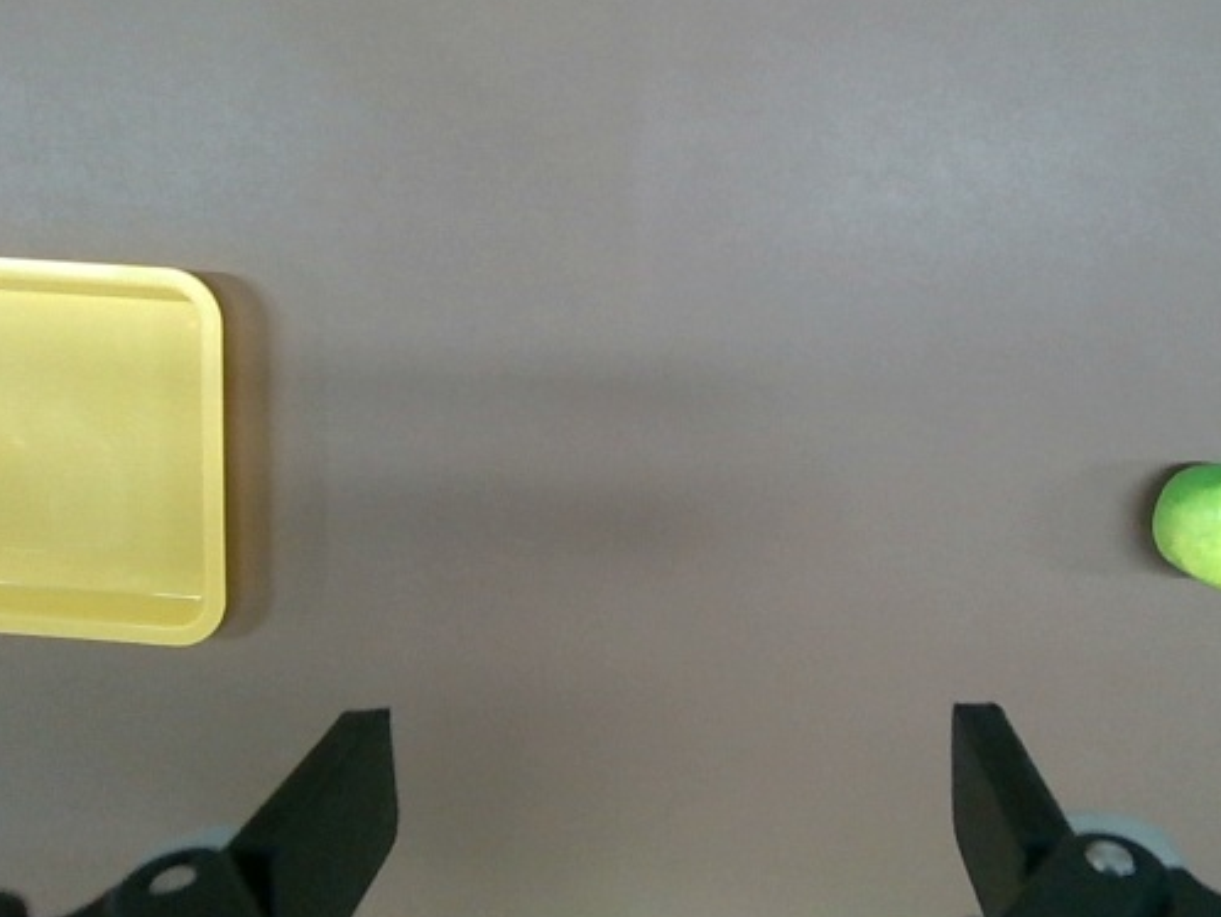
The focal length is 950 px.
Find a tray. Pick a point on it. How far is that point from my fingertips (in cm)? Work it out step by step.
Where the fingertips would meet: pixel (674, 724), depth ≈ 16.4 cm
Tray: pixel (84, 369), depth ≈ 65.9 cm
Forward = object depth - fingertip depth = 65.9 - 16.4 = 49.5 cm
Right of the fingertips ≈ -44.6 cm
Down from the fingertips ≈ -6.7 cm
Total distance = sqrt(forward^2 + right^2 + down^2) = sqrt(49.5^2 + (-44.6)^2 + (-6.7)^2) = 67.0 cm
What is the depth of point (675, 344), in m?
0.641
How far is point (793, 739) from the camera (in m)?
0.674
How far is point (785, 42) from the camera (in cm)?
61.2
